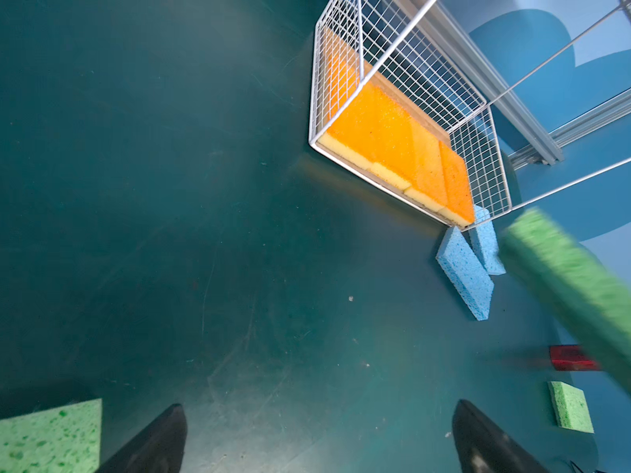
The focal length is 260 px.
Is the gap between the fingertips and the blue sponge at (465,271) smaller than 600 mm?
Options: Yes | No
Yes
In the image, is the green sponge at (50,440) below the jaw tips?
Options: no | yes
yes
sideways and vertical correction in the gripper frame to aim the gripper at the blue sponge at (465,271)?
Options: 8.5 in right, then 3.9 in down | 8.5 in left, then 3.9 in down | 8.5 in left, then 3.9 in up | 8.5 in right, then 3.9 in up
8.5 in right, then 3.9 in down
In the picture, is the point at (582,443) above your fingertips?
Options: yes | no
no
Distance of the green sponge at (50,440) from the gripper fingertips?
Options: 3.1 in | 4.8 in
4.8 in
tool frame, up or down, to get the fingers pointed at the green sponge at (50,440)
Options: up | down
down
